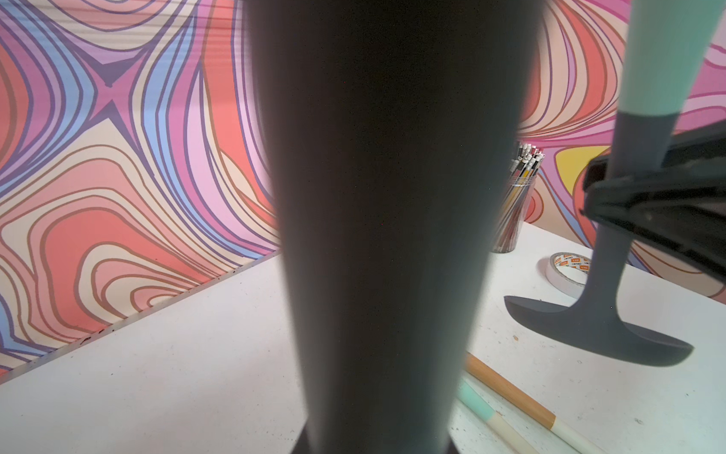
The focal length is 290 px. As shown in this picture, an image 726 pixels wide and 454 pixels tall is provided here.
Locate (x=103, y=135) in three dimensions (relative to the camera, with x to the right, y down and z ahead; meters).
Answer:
(-0.324, -0.109, 0.364)

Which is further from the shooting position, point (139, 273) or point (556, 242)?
point (556, 242)

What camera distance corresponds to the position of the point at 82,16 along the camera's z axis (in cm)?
31.7

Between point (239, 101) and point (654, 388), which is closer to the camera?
point (654, 388)

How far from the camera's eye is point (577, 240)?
0.640 meters

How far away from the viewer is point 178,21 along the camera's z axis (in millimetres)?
371

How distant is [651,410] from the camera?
32.6 cm

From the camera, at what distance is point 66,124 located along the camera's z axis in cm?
34.0

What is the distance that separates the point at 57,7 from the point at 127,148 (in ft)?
0.479

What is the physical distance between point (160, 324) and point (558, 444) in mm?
510

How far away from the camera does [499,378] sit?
347 millimetres

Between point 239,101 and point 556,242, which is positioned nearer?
point 239,101

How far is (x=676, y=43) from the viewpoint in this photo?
7.5 cm

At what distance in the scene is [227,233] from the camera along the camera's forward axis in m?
0.517

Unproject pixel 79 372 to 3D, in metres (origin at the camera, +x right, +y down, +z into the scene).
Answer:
(-0.341, 0.163, 0.365)

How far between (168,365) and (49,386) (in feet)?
0.401

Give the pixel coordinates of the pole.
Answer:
[385, 182]

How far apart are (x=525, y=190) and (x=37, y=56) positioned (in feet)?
2.208
